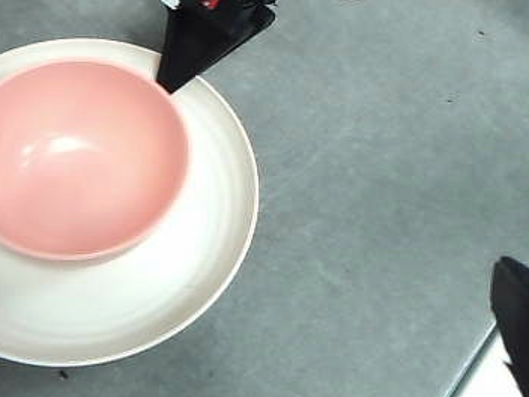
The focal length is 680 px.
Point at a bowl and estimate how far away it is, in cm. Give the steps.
Position in the image: (72, 149)
Opposite edges: (69, 60), (69, 259)
Apparent size = 259 - 60 = 199 px
Physical size: about 11.3 cm
Distance from the camera = focal length * physical size / apparent size = 680 * 11.3 / 199 = 38.6 cm
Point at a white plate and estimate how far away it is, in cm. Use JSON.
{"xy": [59, 312], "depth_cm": 36.0}
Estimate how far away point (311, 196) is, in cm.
43.3
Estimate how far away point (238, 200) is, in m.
0.408
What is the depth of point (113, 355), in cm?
33.6
